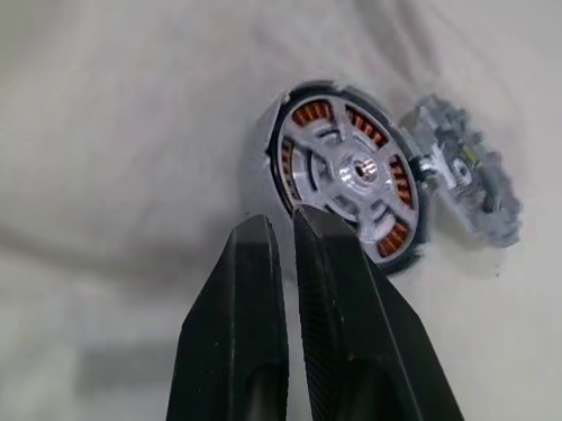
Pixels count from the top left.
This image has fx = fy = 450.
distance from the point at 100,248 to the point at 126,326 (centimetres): 2.8
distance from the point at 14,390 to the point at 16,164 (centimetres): 7.3
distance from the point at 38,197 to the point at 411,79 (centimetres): 22.8
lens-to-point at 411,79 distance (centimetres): 28.2
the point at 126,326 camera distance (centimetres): 14.7
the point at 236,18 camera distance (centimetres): 22.5
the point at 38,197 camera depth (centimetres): 14.6
